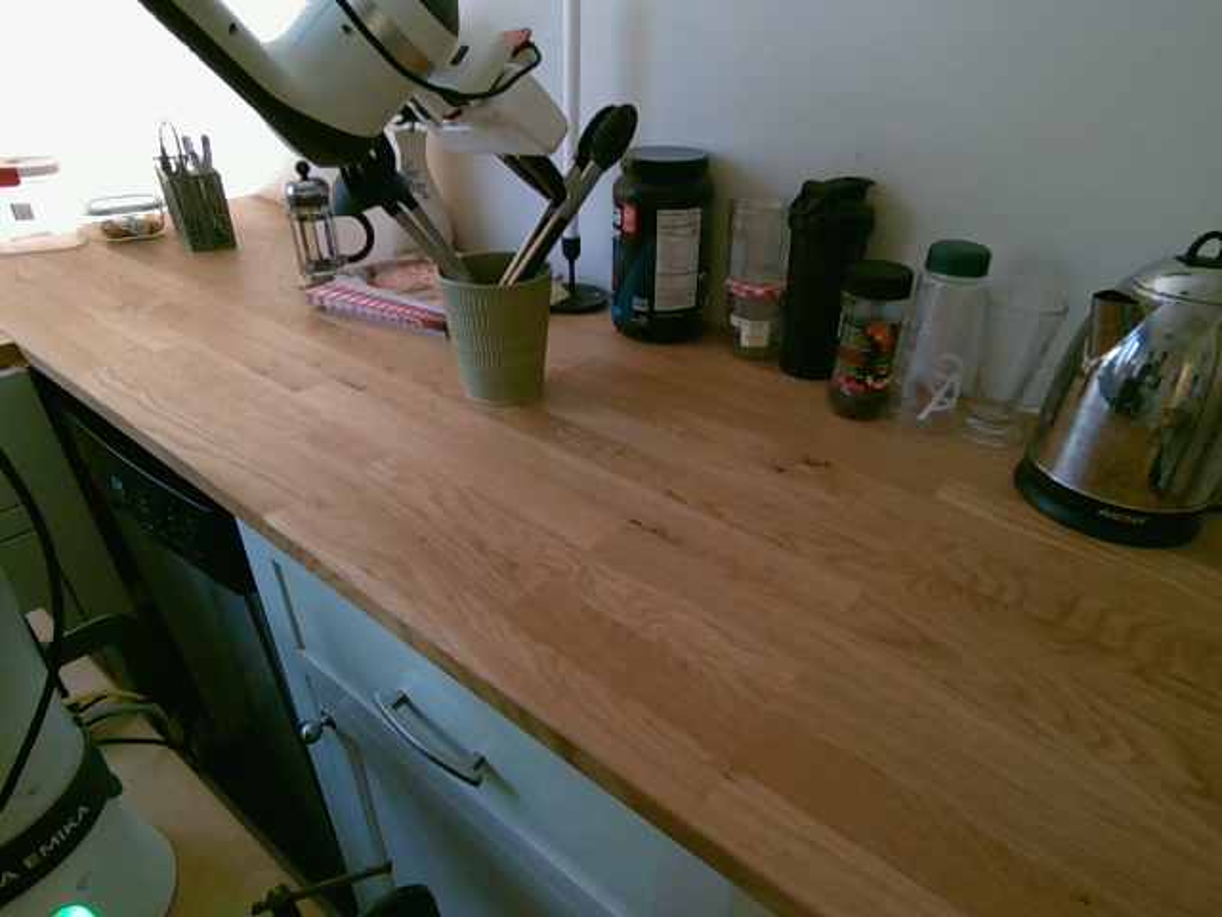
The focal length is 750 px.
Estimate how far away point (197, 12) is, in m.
0.467
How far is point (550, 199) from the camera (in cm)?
82.6
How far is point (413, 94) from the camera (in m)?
0.606
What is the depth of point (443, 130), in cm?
79.2
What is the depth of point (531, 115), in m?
0.676
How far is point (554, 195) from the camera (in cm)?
81.8
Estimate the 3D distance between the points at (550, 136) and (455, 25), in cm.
13.4
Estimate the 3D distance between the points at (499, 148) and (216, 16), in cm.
30.8
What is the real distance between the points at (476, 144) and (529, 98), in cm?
12.4
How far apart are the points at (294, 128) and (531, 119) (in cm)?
20.8
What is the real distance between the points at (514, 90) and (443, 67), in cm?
6.6
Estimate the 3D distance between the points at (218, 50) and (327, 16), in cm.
9.6
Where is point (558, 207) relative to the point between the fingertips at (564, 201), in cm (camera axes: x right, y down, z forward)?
-0.6, 0.8, -0.6
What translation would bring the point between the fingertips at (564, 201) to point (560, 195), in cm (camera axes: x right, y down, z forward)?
-0.3, 0.0, -1.7
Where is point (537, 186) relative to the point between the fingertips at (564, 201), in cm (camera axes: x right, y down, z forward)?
-2.7, -0.6, -3.0
